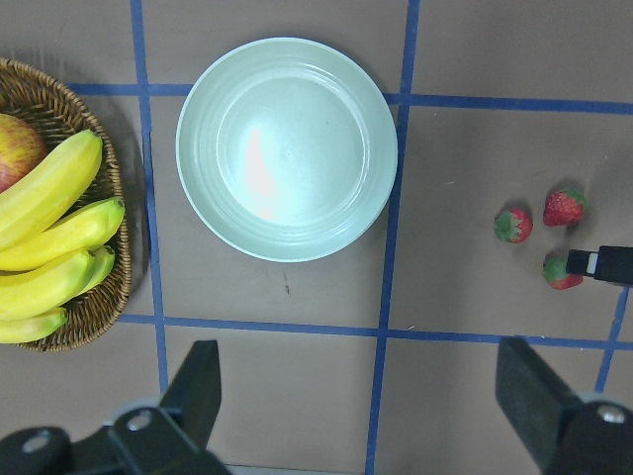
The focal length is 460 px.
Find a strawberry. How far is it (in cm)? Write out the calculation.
Location: (566, 205)
Opposite edges: (564, 189), (564, 225)
Size in pixels = 225 − 189 = 36 px
Real size ≈ 3.2 cm
Depth = focal length × real size / size in pixels = 460 × 3.2 / 36 = 40.9 cm
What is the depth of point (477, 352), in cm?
48.8
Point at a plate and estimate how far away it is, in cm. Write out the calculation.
Location: (287, 145)
Opposite edges: (286, 38), (286, 261)
Size in pixels = 261 − 38 = 223 px
Real size ≈ 19.6 cm
Depth = focal length × real size / size in pixels = 460 × 19.6 / 223 = 40.4 cm
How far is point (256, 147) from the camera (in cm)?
42.5
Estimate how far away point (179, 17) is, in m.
0.402
